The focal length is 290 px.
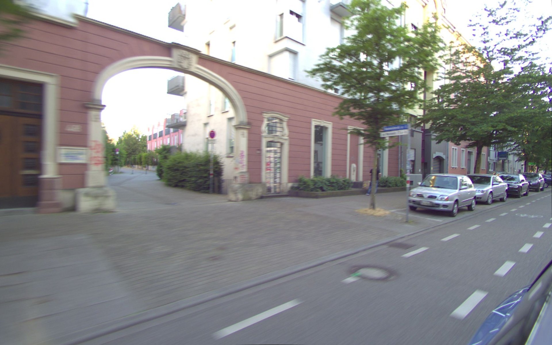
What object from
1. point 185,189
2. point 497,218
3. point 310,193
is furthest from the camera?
point 185,189

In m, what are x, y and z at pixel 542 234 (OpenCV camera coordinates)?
(6.57, 1.54, 6.96)

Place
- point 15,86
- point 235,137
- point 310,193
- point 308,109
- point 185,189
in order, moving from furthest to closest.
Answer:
point 185,189 → point 308,109 → point 310,193 → point 235,137 → point 15,86

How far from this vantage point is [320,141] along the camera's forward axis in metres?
18.7

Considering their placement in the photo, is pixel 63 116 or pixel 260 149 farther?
pixel 260 149

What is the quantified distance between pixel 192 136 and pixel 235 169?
10334 mm

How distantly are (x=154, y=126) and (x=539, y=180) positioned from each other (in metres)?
62.0

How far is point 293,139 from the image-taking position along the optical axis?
1397cm

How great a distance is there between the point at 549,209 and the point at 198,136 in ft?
62.9

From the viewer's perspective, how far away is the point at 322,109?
15373 mm

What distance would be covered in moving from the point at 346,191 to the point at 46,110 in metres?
12.3

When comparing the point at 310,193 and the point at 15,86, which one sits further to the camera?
the point at 310,193

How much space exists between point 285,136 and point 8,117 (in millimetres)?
9723

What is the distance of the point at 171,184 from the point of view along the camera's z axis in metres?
18.3

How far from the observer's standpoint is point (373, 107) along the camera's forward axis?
9719 mm

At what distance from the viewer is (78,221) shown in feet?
23.2

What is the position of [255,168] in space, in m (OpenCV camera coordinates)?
(-0.74, -0.03, 12.48)

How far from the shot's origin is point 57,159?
7.90 metres

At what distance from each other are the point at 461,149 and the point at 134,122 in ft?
231

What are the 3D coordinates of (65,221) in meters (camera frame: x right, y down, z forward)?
(-5.04, 1.22, 6.95)

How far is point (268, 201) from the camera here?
451 inches

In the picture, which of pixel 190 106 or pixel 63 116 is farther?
pixel 190 106

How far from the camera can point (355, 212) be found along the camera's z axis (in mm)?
9549
